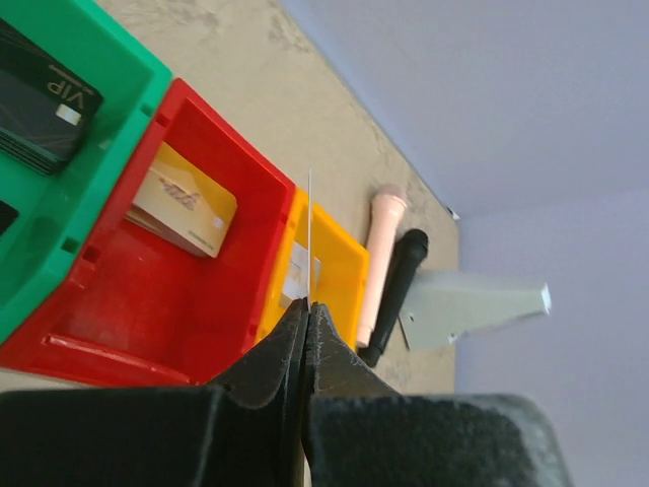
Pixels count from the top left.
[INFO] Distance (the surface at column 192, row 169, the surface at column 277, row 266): 100 mm
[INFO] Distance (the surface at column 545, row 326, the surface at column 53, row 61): 775 mm
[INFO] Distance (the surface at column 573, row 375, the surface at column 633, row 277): 197 mm
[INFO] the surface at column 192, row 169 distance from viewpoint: 301 mm
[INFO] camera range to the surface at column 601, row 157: 658 mm
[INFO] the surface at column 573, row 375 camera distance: 655 mm
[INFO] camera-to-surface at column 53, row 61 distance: 232 mm
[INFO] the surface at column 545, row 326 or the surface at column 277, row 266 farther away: The surface at column 545, row 326
